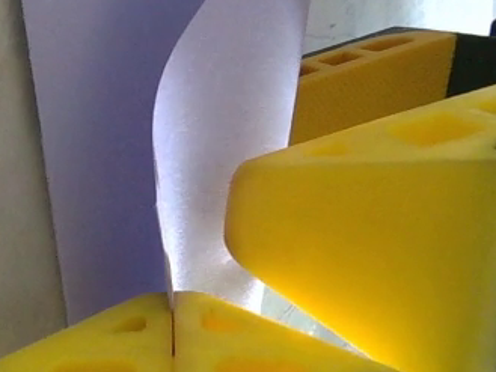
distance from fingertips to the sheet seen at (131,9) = 5 cm
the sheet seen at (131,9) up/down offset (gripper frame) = 4 cm up
